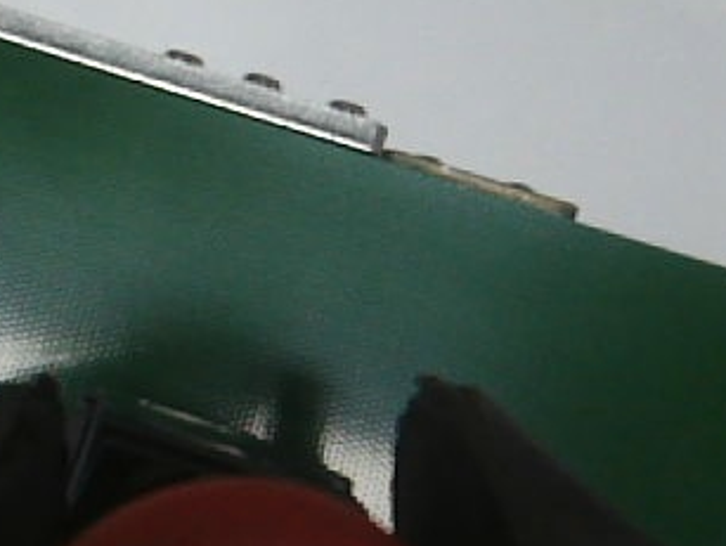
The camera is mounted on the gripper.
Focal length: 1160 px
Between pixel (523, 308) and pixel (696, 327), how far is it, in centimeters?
3

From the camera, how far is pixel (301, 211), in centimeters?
18

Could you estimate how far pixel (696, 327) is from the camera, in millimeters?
190

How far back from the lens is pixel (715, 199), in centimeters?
27

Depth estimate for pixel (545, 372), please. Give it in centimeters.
19

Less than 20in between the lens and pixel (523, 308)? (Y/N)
Y

